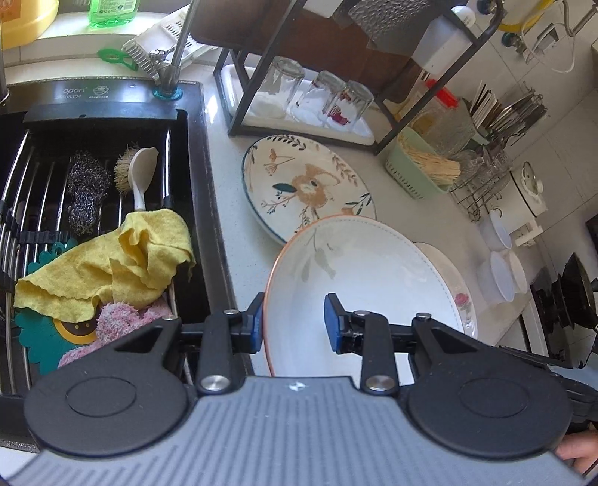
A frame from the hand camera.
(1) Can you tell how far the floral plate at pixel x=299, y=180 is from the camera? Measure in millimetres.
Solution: 358 mm from the camera.
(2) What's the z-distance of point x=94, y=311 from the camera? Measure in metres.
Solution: That's 0.218 m.
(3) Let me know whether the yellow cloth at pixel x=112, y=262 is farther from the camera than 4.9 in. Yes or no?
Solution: yes
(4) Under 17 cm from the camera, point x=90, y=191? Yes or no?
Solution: no
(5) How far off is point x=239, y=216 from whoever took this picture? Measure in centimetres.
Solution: The camera is 29.6 cm from point x=239, y=216.
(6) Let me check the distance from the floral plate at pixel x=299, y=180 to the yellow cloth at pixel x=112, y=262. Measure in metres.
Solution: Looks like 0.245 m.
